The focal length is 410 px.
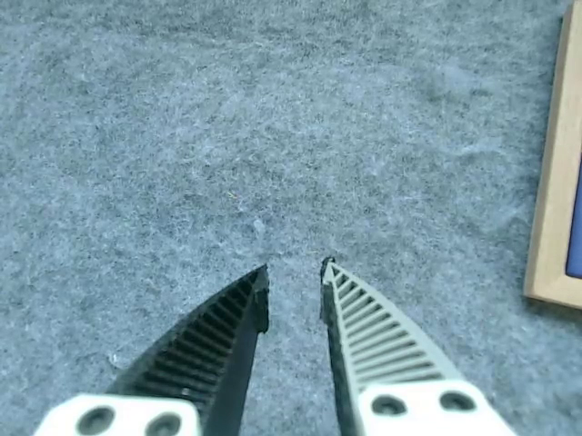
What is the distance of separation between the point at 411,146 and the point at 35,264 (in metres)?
0.17

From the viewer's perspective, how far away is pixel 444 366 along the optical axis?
85 millimetres

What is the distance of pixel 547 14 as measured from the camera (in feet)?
0.57

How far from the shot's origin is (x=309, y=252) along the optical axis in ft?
0.55

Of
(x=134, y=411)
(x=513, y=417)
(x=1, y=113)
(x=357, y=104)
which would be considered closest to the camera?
(x=134, y=411)

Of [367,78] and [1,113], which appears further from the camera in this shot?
[1,113]

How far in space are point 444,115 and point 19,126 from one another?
7.71 inches

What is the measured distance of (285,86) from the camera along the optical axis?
0.601 feet

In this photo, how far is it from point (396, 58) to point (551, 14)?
0.222ft

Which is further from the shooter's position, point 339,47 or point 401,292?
point 339,47

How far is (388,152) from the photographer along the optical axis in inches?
6.71

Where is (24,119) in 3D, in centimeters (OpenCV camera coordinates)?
(-12.8, -4.7, 19.8)

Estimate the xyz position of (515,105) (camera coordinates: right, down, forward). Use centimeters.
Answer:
(9.1, -4.5, 16.8)

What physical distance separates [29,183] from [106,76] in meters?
0.06

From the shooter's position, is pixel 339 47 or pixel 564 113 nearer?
pixel 564 113

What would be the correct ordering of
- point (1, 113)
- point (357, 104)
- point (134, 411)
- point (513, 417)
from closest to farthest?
point (134, 411) < point (513, 417) < point (357, 104) < point (1, 113)

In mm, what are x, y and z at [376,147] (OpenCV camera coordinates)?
(36, -29, 172)

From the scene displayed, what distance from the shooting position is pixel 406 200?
0.17m

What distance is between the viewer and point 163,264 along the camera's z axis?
17.4 cm

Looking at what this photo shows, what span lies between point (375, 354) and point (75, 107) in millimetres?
180

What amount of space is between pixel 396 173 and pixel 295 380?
0.09 m

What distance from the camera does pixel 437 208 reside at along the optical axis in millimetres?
164

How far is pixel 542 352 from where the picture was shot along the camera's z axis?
0.486 feet
